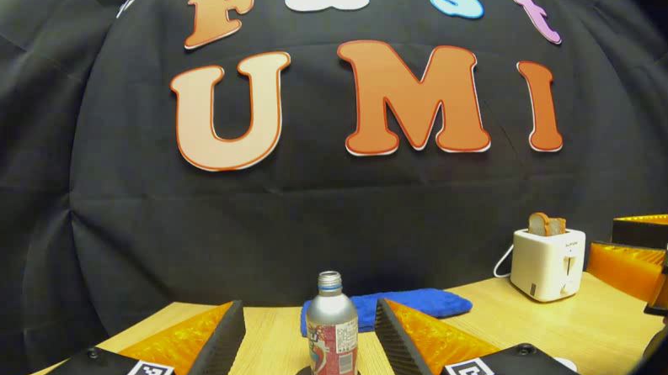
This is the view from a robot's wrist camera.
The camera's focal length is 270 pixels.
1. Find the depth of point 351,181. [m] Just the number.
0.567
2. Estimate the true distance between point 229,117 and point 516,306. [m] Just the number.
0.805
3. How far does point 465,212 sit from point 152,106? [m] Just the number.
0.839
